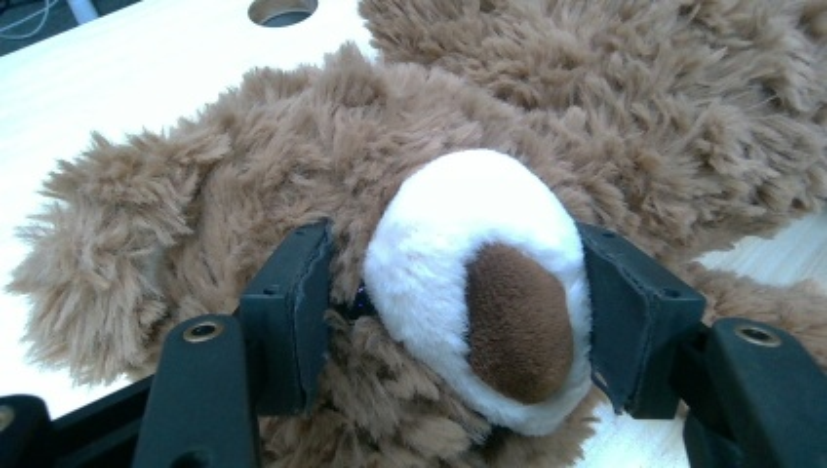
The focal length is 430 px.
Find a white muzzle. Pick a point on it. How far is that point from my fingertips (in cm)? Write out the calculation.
Where the fingertips would meet: at (450, 261), depth: about 11.4 cm
White muzzle: at (474, 293), depth: about 6.7 cm
Forward = object depth - fingertip depth = 6.7 - 11.4 = -4.7 cm
Right of the fingertips: about 0.0 cm
Down from the fingertips: about 0.2 cm
Distance = sqrt(forward^2 + right^2 + down^2) = sqrt((-4.7)^2 + 0.0^2 + 0.2^2) = 4.7 cm
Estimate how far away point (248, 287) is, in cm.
6.4
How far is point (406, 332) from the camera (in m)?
0.072
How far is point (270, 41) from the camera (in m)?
0.277
